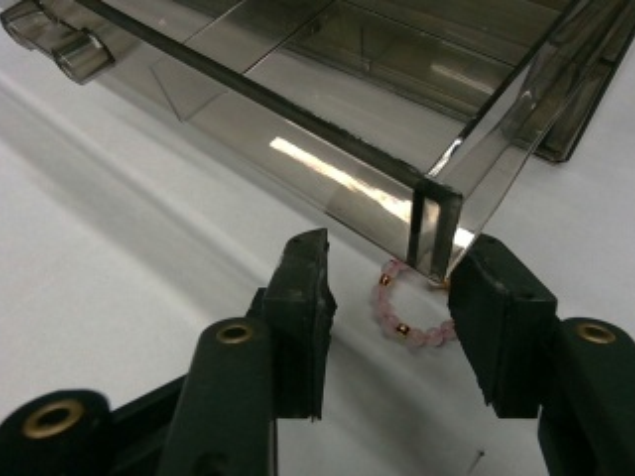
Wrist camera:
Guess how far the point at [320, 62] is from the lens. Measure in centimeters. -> 17.4 centimetres
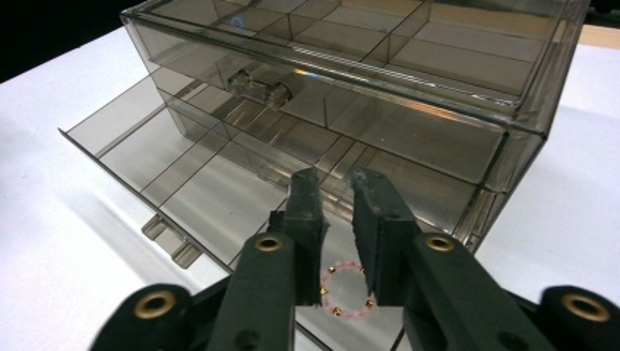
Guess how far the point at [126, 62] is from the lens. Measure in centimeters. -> 38.0 centimetres
